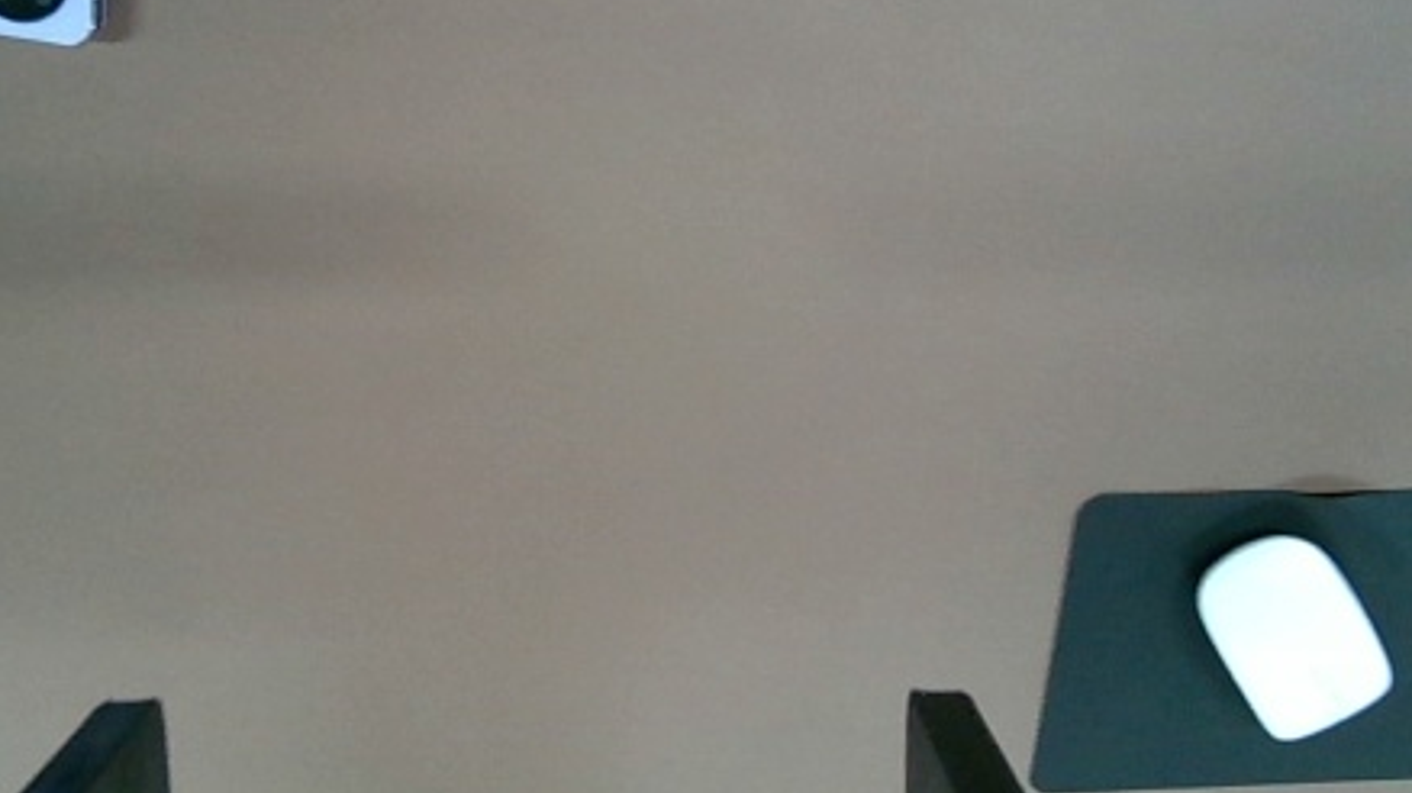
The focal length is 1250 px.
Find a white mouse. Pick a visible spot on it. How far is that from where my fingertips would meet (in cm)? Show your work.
Where the fingertips would meet: at (544, 718), depth ≈ 16.4 cm
White mouse: at (1291, 626), depth ≈ 50.8 cm
Forward = object depth − fingertip depth = 50.8 − 16.4 = 34.4 cm
Right of the fingertips ≈ 28.4 cm
Down from the fingertips ≈ 9.4 cm
Straight-line distance = √(forward² + right² + down²) = √(34.4² + 28.4² + 9.4²) = 45.6 cm
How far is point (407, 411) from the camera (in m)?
0.471
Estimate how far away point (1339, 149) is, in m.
0.451
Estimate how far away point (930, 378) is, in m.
0.478
